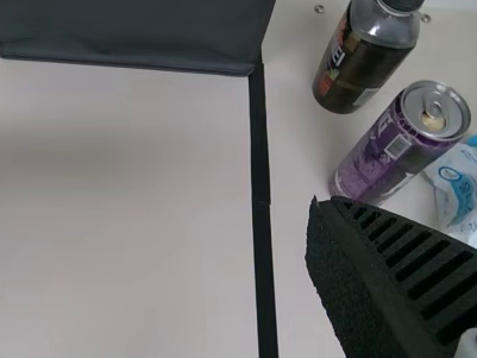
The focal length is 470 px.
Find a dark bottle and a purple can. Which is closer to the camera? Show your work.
Dark bottle: pixel (375, 36), depth: about 42.3 cm
Purple can: pixel (427, 117), depth: about 35.4 cm
Comparison: 35.4 < 42.3
Answer: purple can
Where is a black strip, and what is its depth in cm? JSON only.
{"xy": [258, 125], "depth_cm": 51.7}
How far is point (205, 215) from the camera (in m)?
0.466
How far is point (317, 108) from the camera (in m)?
0.532
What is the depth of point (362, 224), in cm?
10.0
